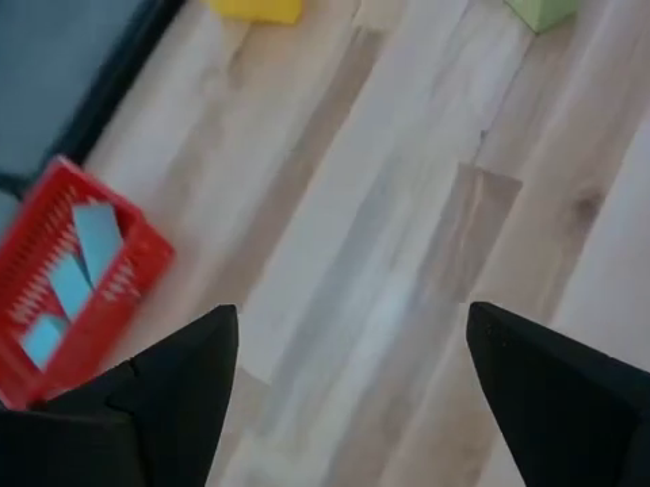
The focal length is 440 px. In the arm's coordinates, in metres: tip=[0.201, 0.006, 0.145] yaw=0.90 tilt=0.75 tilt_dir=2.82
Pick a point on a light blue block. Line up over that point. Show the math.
Light blue block: pixel (41, 342)
Spot straight below the gripper: (416, 370)
Gap right in the picture ≈ -0.270 m
Gap up in the picture ≈ 0.025 m
Picture right, in the arm's axes = (cos(yaw), sin(yaw)) = (cos(0.90), sin(0.90)) = (0.622, 0.783)
Picture up, in the arm's axes = (-sin(yaw), cos(yaw)) = (-0.783, 0.622)
Move = gap right × picture right + gap up × picture up = -0.270 × (0.622, 0.783) + 0.025 × (-0.783, 0.622) = (-0.188, -0.196) m
Goal = tip + move = (0.201, 0.006) + (-0.188, -0.196) = (0.013, -0.190) m
Length of the move = √((-0.188)² + (-0.196)²) = 0.272 m
Lined up before the move (within 0.02 m)? 0.272 ≥ 0.02, so no
